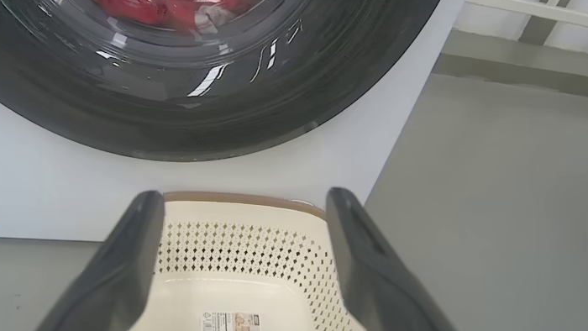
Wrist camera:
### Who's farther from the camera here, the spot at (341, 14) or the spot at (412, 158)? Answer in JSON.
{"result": "spot at (412, 158)"}

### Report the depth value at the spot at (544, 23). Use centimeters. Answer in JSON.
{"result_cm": 171.5}

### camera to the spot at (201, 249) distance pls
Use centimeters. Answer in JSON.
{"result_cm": 58.4}

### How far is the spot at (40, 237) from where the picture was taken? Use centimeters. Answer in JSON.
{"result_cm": 55.0}

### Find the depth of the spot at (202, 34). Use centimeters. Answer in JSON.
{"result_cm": 46.3}

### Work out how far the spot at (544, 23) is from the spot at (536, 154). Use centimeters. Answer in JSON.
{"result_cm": 84.3}

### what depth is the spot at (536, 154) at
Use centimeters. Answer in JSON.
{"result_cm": 116.1}

